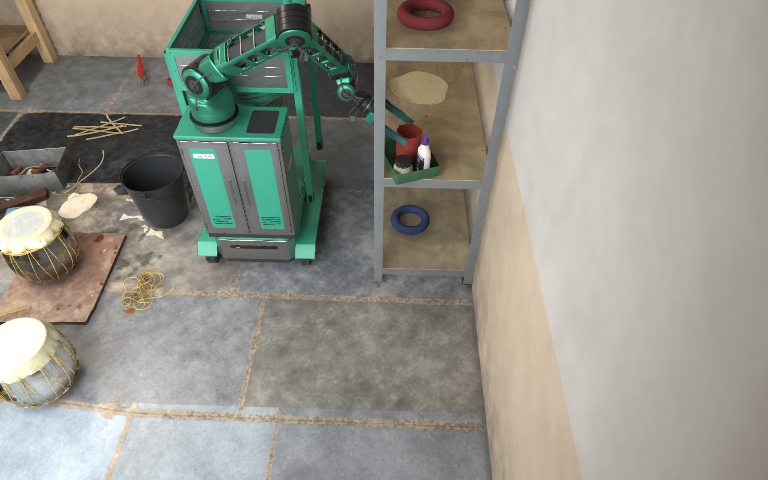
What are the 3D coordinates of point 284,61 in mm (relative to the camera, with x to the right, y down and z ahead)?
(-369, -662, 2029)

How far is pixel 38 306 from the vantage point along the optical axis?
2.406 m

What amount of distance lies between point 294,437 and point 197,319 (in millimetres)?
714

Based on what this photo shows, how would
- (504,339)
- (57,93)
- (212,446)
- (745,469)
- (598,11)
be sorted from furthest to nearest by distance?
(57,93) > (212,446) > (504,339) > (598,11) > (745,469)

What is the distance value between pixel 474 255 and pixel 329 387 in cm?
83.2

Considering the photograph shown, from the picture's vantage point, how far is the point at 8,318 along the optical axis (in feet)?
7.746

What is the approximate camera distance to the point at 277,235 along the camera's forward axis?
2.421 m

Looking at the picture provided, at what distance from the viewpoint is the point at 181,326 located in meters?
2.372

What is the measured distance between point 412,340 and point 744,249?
1.805 meters

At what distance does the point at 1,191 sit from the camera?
2.910m

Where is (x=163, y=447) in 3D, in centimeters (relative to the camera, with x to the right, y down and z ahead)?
(-81.0, 76.3, 201.2)

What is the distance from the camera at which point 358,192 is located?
2974 millimetres

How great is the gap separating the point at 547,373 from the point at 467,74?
1.705 meters

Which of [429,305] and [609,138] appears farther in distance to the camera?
[429,305]

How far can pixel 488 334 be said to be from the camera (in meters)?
2.099

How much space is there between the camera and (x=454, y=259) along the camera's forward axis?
2.521m

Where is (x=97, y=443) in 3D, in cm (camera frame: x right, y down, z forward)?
(-105.7, 75.0, 201.9)

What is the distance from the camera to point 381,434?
2.056 meters

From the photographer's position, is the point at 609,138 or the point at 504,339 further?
the point at 504,339

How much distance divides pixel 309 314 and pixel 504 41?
1378 mm

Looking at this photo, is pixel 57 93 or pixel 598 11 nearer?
pixel 598 11

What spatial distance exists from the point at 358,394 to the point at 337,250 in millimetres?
774

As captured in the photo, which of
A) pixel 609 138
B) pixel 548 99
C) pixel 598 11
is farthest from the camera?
pixel 548 99
